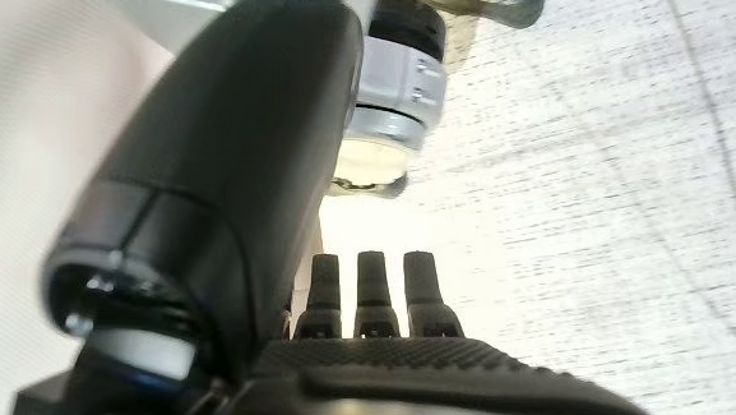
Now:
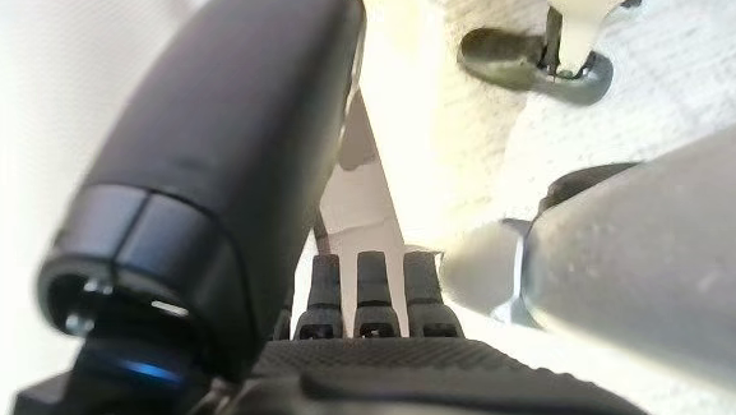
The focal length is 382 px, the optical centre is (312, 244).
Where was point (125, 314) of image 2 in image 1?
on the gripper
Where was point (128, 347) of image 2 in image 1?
on the gripper
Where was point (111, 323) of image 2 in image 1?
on the gripper
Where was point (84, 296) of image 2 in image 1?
on the gripper
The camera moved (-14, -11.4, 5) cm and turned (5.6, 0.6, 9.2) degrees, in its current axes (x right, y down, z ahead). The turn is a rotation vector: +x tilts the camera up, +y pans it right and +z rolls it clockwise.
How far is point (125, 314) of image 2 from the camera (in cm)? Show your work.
In image 1: it moves with the camera, so can't triangulate
Depth ~ 5.5 cm
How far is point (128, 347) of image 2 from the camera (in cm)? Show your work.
In image 1: it moves with the camera, so can't triangulate
Depth ~ 5.2 cm
